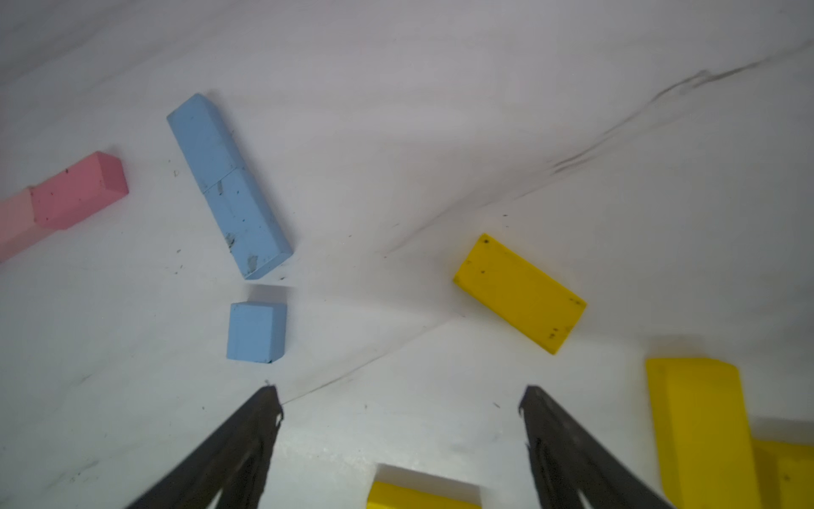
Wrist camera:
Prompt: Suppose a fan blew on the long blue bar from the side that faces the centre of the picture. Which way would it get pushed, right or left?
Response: Left

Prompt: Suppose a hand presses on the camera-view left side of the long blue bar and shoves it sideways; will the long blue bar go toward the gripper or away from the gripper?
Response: Toward the gripper

